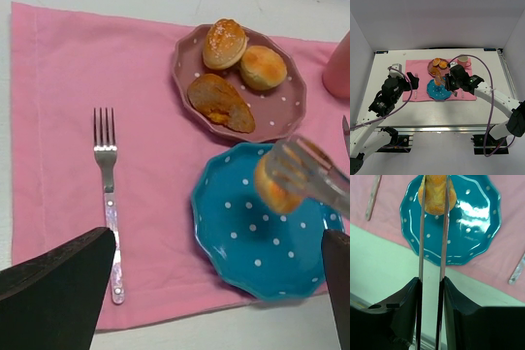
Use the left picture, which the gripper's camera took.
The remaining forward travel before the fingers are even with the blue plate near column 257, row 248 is 5.9 inches.
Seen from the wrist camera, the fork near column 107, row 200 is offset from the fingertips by 5.0 inches left.
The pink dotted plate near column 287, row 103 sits 21.5 inches from the camera.
